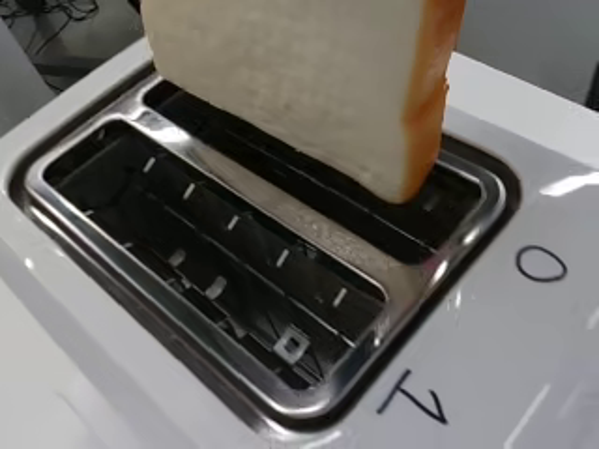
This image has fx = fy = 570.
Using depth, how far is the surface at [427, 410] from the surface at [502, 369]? 22 mm
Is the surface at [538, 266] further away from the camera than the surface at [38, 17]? No
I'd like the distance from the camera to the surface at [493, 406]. 140 mm
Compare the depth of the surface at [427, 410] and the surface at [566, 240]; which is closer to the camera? The surface at [427, 410]
